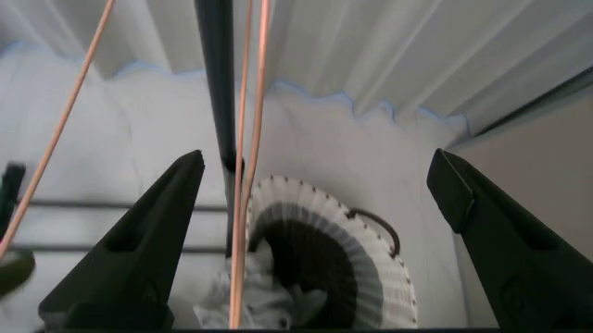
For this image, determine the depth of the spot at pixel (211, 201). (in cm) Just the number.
109.3
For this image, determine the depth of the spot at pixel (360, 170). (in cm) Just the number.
124.7
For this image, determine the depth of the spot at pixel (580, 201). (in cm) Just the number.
82.8
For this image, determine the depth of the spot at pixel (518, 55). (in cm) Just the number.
98.3
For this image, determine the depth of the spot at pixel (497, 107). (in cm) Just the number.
126.6
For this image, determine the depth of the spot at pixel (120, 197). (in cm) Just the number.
103.9
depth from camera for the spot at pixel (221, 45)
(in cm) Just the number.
19.2
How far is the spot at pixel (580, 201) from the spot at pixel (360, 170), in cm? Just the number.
67.9
